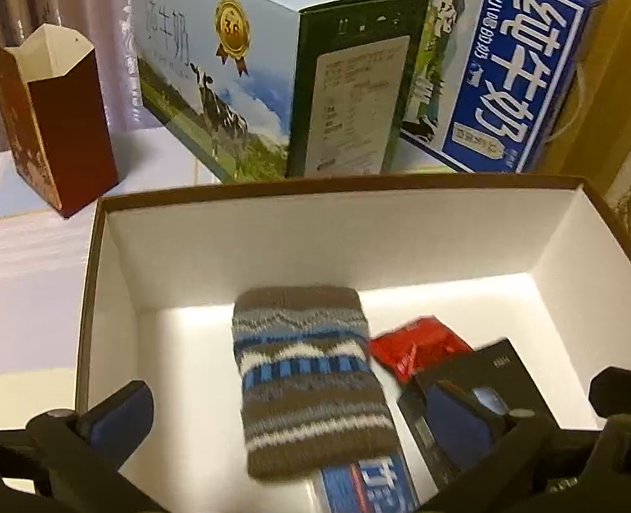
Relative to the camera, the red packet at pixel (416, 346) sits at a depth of 0.31 m.
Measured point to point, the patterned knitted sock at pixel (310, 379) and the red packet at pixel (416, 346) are 0.08 m apart.
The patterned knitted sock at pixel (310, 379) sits 0.27 m from the camera.
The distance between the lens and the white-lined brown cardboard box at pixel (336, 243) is 0.32 m.
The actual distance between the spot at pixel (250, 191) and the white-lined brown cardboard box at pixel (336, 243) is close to 0.08 m.
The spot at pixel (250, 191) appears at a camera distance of 0.27 m.
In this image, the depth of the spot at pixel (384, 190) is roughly 0.29 m.
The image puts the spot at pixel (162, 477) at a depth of 0.26 m.
